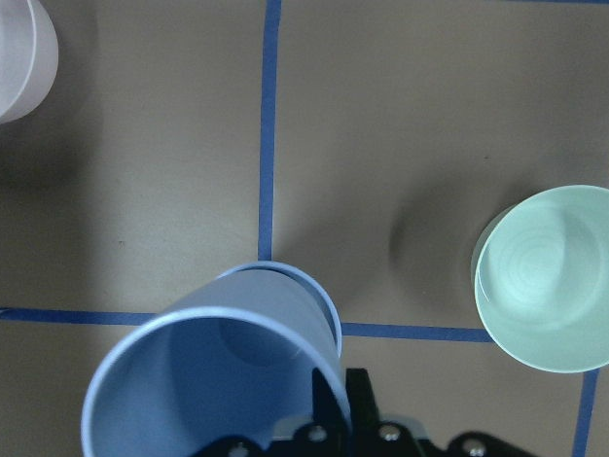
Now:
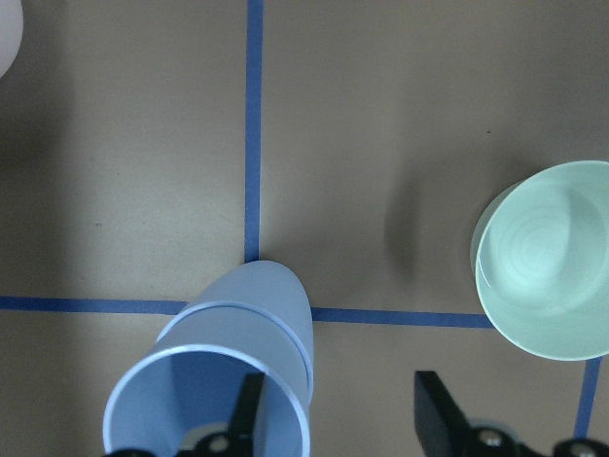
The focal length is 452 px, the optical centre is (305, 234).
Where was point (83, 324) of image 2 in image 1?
[105, 336]
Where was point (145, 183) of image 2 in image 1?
[166, 204]
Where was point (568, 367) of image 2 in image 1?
[566, 379]
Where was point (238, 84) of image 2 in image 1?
[253, 113]
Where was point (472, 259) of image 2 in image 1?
[472, 275]
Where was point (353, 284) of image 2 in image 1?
[360, 299]
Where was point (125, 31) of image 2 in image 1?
[150, 65]
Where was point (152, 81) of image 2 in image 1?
[173, 110]
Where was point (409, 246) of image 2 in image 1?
[412, 264]
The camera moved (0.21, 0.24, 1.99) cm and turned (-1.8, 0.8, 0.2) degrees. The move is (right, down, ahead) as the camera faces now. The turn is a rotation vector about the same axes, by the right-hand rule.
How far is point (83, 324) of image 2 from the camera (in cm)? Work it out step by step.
Match in image 1: (105, 336)
Lens distortion: small
With the camera's turn undone = (105, 336) rotated by (1.8, -0.8, -0.2) degrees = (99, 322)
Disparity in x = 99 - 83 = 16 px
Pixels from centre = 99 - 305 = -206 px
Depth = (focal length * move right - pixels from centre * move ahead) / disparity = (452 * 0.21 - (-206) * 1.99) / 16 = (94.92 - (-409.94)) / 16 = 504.86 / 16 = 31.6 cm
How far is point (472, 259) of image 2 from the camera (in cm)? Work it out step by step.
Match in image 1: (472, 275)
Lens distortion: small
With the camera's turn undone = (472, 275) rotated by (1.8, -0.8, -0.2) degrees = (465, 260)
Disparity in x = 465 - 472 = -7 px, too small to triangulate
Depth by eye: about 28.7 cm
